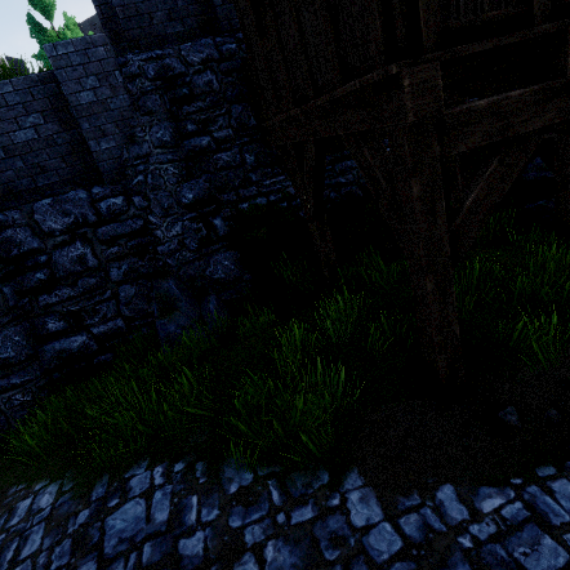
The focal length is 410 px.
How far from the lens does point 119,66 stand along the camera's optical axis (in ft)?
27.8

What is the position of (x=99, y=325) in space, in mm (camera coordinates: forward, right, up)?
(8372, -3518, -857)

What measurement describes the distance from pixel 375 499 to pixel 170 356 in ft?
13.3

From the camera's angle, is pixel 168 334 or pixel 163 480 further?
pixel 168 334

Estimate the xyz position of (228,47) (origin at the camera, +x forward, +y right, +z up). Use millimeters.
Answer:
(8849, -1020, 4552)

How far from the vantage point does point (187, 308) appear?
7761 millimetres

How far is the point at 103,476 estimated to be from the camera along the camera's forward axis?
4.48 m

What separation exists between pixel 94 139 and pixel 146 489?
6.58 metres

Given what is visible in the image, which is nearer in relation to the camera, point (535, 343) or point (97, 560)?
point (97, 560)

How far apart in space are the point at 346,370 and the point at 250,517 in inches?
77.8

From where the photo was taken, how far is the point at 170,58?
8.66 m

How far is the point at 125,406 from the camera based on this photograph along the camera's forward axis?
5883mm

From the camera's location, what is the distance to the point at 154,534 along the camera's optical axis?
3565mm

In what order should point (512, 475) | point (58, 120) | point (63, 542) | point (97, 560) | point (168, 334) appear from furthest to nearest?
point (58, 120) → point (168, 334) → point (63, 542) → point (97, 560) → point (512, 475)

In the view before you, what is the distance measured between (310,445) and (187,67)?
778 cm

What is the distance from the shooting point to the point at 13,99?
8.15 meters

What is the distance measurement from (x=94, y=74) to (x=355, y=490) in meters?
8.11

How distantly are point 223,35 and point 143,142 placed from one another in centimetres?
279

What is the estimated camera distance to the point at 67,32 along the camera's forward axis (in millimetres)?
24218

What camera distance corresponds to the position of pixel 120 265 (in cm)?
833

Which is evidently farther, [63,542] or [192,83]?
[192,83]

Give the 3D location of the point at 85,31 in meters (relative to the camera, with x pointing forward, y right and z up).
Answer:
(57.84, -23.87, 30.39)

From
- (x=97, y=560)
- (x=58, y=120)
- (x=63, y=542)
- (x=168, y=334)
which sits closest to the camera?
(x=97, y=560)
